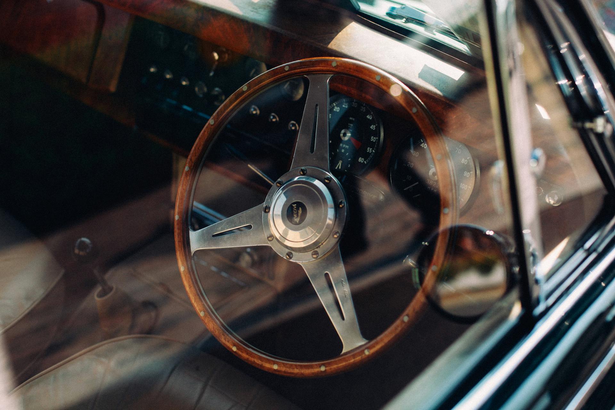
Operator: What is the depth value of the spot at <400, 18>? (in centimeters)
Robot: 106.5 centimeters
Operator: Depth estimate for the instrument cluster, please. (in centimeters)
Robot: 95.1 centimeters
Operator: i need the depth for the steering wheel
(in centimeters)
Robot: 84.4 centimeters
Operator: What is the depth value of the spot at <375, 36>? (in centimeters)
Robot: 103.5 centimeters
